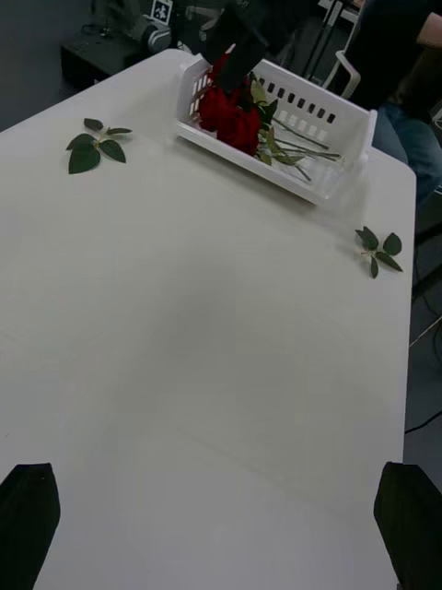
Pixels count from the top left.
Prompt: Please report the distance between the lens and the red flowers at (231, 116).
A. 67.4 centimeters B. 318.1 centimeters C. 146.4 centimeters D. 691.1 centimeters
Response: A

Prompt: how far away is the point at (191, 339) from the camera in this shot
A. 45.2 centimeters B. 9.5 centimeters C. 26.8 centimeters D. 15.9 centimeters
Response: A

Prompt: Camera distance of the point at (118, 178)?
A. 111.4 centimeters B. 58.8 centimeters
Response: B

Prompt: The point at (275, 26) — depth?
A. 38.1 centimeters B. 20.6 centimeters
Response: A

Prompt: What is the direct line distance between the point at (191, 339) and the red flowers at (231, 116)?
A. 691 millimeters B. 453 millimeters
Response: B

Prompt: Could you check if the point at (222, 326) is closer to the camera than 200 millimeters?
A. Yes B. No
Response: B

